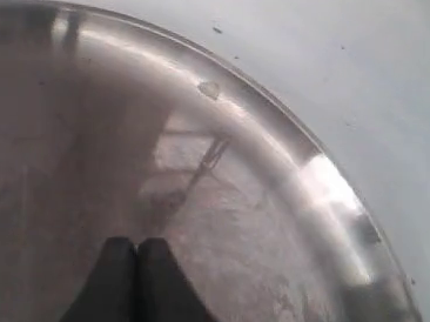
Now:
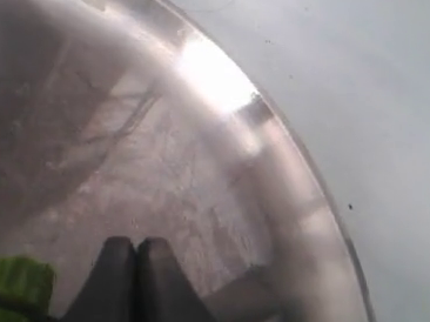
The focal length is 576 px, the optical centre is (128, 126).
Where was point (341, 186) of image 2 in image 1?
[411, 261]
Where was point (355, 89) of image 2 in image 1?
[424, 173]
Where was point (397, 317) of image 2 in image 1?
out of view
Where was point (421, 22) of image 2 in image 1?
out of view
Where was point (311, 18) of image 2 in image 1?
[387, 105]
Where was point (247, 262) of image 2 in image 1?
out of view
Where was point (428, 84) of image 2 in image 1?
out of view
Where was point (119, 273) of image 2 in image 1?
on the gripper
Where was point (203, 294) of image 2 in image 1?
out of view
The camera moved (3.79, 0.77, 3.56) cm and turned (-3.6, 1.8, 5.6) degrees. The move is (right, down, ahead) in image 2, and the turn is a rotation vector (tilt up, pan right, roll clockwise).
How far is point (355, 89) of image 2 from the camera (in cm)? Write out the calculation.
Match in image 1: (424, 173)
Lens distortion: small
Corrected for the turn = (424, 173) rotated by (3.6, -1.8, -5.6) degrees = (402, 109)
Shift in x = 402 - 355 = 47 px
Pixels from centre = 402 - 128 = 274 px
Depth = (focal length * move right - pixels from centre * move ahead) / shift = (576 * 3.79 - 274 * 3.56) / 47 = (2183.04 - 975.44) / 47 = 1207.6 / 47 = 25.7 cm
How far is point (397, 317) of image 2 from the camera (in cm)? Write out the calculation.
Match in image 1: out of view, so can't triangulate
Depth by eye ~ 21.4 cm
